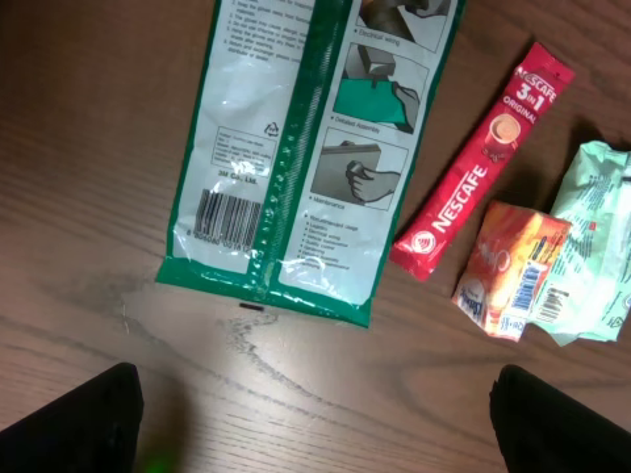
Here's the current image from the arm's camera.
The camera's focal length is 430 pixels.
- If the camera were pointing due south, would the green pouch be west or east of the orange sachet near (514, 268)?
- east
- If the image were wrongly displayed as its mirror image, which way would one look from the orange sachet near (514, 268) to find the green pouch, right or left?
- right
